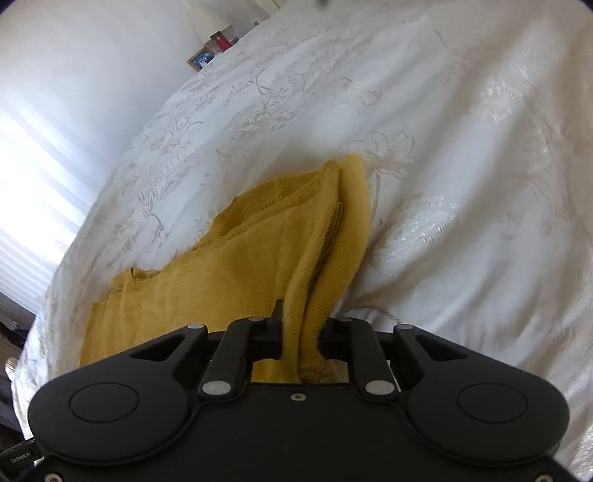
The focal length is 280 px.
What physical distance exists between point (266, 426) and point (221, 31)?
62.23 inches

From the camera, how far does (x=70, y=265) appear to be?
559 millimetres

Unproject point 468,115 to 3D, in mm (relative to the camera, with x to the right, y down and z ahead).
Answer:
(123, -94, 158)

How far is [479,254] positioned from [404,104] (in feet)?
0.487

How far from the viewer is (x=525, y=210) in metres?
0.116

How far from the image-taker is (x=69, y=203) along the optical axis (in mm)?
1068

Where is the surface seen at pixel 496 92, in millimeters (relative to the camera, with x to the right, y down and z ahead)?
(153, -120, 150)

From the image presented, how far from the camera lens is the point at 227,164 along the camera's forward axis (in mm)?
302

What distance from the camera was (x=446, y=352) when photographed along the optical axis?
0.236 feet

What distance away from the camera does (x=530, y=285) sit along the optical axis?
0.100 metres

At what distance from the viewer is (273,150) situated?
0.860 feet

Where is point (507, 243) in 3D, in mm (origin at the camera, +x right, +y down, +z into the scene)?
(111, -1, 117)

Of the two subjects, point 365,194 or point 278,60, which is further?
point 278,60

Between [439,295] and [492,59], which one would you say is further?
[492,59]

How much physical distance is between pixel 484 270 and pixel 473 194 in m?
0.050

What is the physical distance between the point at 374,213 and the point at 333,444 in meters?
0.153

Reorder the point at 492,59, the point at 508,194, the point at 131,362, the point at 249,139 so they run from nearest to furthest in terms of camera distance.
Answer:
1. the point at 131,362
2. the point at 508,194
3. the point at 492,59
4. the point at 249,139

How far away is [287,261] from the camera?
0.525 feet

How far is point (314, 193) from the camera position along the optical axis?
0.184 metres

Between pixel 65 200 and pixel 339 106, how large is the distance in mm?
1506

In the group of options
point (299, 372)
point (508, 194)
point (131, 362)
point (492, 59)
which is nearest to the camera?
point (131, 362)

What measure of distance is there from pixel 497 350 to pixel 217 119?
0.445 m

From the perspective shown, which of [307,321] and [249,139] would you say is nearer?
[307,321]
